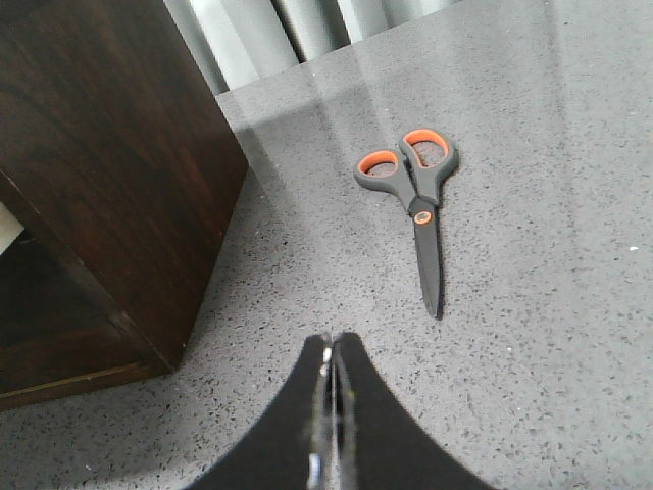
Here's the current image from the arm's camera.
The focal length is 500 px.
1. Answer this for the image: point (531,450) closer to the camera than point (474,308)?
Yes
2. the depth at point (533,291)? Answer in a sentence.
The distance from the camera to point (533,291) is 262 millimetres.
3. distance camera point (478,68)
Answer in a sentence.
The photo places point (478,68) at a depth of 497 millimetres.
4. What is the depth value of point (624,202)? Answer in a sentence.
The distance between the lens and point (624,202) is 288 millimetres.
